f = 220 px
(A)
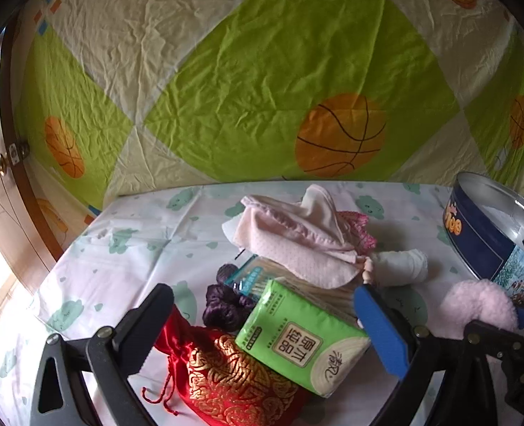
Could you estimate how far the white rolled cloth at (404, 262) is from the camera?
roughly 16.0 cm

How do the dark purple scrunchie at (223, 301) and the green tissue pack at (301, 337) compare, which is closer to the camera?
the green tissue pack

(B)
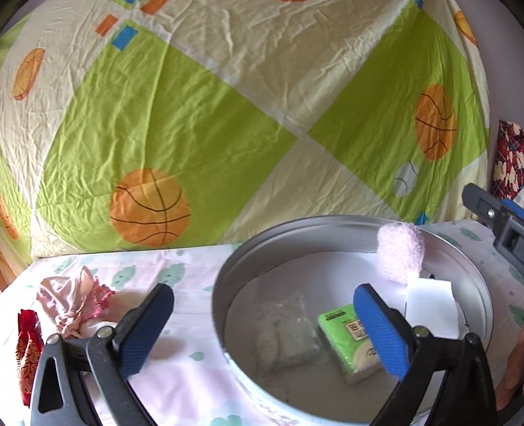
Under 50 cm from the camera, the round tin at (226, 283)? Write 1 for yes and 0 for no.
1

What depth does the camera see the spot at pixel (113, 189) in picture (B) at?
roughly 28.7 cm

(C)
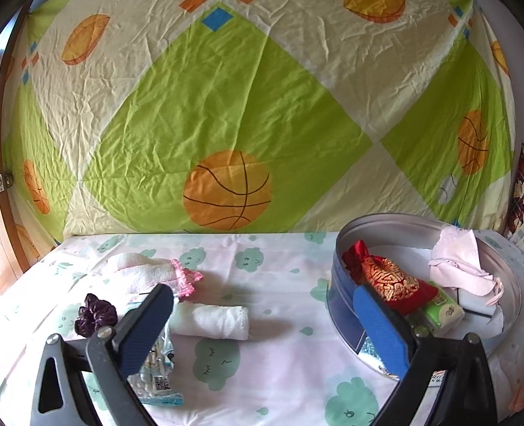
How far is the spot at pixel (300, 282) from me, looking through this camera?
roughly 26.8 cm

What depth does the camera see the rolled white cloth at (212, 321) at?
roughly 17.7 cm

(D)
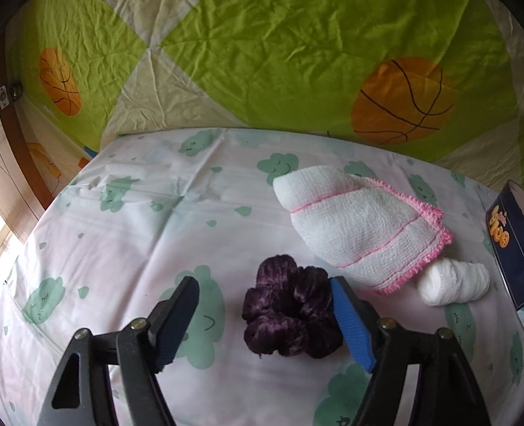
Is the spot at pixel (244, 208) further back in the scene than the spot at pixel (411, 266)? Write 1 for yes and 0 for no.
1

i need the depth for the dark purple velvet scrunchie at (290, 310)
roughly 10.2 cm

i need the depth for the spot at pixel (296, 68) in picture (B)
roughly 25.5 cm

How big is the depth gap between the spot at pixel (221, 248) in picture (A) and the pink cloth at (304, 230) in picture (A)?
roughly 7.3 cm

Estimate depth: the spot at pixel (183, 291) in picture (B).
roughly 26.1 cm

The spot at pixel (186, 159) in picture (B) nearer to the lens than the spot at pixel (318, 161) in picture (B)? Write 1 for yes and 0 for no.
1

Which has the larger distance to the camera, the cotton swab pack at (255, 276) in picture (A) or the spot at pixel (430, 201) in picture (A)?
the spot at pixel (430, 201) in picture (A)

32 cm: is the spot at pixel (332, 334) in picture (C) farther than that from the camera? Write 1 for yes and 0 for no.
0

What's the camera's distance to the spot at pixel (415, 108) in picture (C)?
roughly 28.3 cm

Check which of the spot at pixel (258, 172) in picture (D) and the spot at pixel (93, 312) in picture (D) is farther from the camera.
the spot at pixel (258, 172) in picture (D)

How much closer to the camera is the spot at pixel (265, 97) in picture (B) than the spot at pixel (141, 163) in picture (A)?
6.9 cm

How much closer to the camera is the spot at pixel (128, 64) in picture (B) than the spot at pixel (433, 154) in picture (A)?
9.2 cm

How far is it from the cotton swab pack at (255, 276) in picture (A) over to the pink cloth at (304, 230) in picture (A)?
roughly 5.3 cm

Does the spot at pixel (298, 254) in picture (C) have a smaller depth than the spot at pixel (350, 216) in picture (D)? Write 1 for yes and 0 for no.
0

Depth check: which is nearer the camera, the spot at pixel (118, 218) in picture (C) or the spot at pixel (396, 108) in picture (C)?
the spot at pixel (396, 108) in picture (C)

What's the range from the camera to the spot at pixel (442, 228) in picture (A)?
roughly 23.3 cm

